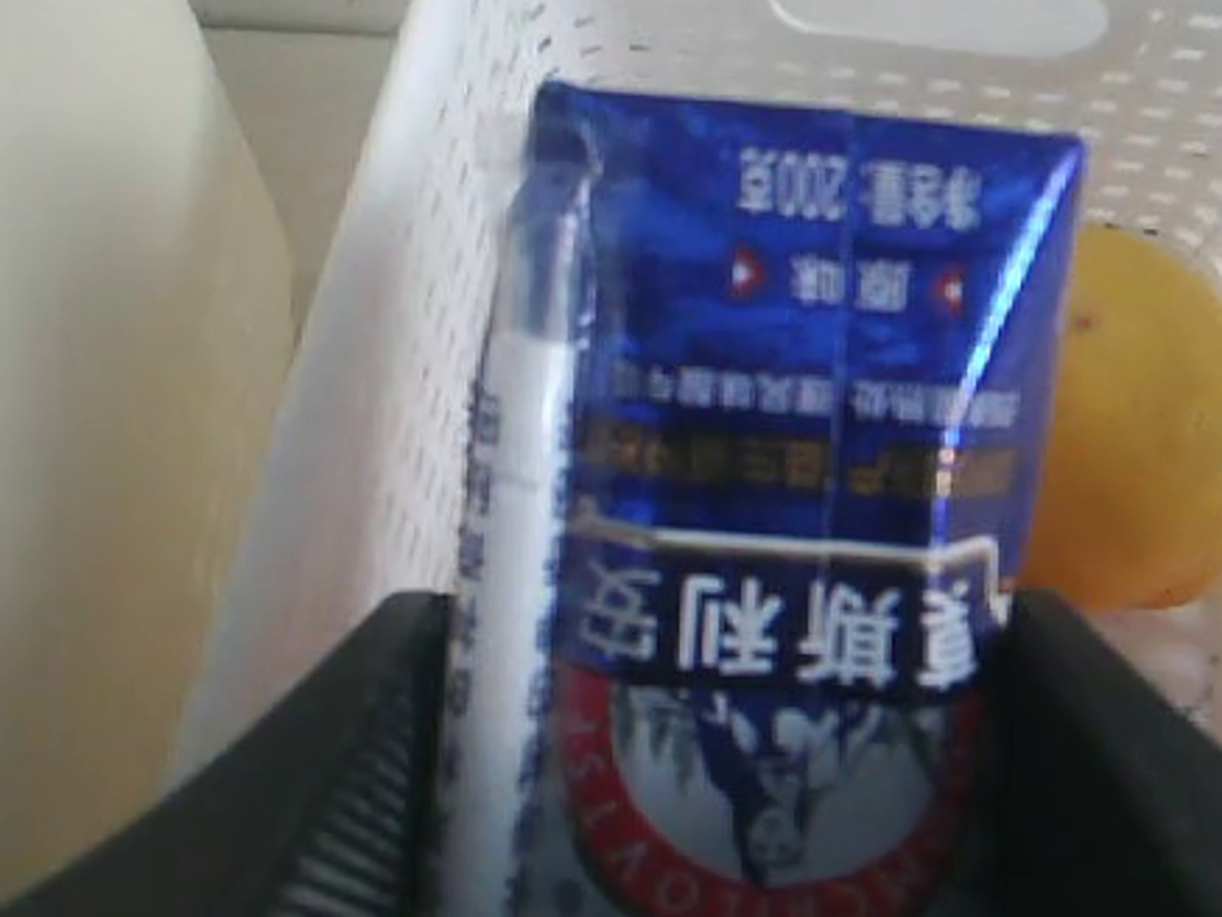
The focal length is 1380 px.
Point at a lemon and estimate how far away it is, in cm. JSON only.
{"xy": [1170, 431], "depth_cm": 19.7}
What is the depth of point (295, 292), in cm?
25.9
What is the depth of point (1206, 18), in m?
0.212
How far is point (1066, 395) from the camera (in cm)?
20.1
